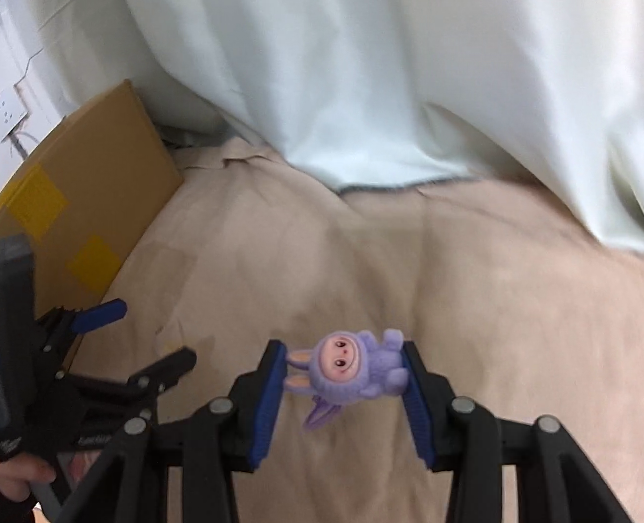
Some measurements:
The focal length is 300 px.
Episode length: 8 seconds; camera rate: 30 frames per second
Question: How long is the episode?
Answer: The episode is 8 seconds long.

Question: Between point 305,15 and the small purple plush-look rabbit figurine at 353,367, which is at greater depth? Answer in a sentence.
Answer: Point 305,15 is further.

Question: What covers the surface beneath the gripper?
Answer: A beige cloth

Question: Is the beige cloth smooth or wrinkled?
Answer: The beige cloth is wrinkled.

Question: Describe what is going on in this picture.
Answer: A black gripper with blue pads holds a small purple toy with long ears and a pink face. Below it is a wrinkled beige cloth, with pale hanging fabric behind. A cardboard box with yellow patches sits at the left, near part of another black gripper and someone's fingers.

